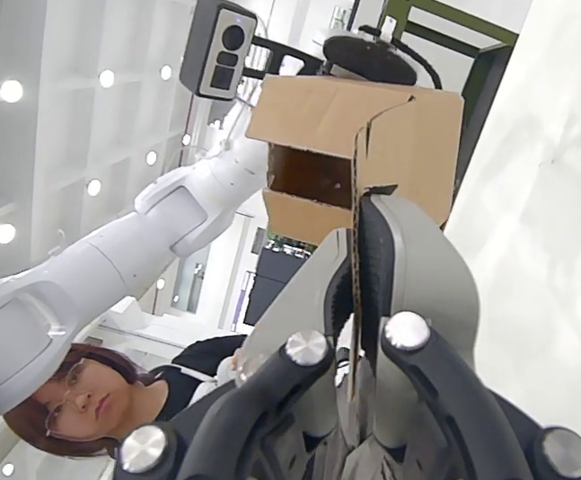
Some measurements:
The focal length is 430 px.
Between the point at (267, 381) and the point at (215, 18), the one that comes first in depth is the point at (267, 381).
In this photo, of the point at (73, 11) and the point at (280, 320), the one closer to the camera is the point at (280, 320).
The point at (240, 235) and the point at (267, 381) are 584.0cm apart.
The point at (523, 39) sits 50.2cm from the camera.
